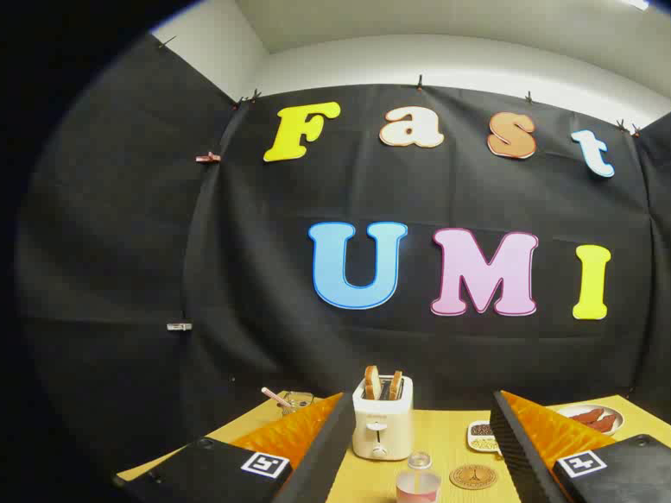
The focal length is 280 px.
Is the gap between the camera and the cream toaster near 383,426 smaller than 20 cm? No.
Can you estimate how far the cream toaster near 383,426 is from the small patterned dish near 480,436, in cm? 27.1 cm.
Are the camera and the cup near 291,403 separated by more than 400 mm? Yes.
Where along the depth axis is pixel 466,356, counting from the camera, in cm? 72.6 cm.
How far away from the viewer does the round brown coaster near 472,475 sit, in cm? 31.1 cm.
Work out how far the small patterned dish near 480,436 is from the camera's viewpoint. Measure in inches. 17.7 in.
